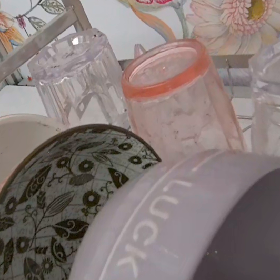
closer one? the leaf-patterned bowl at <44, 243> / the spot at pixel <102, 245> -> spot at pixel <102, 245>
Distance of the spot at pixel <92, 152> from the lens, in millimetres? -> 201
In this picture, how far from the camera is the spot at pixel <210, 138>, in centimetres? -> 21.3
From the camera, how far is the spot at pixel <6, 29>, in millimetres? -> 691
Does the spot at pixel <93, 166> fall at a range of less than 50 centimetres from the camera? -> yes
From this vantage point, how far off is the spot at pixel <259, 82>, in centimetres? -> 19.1
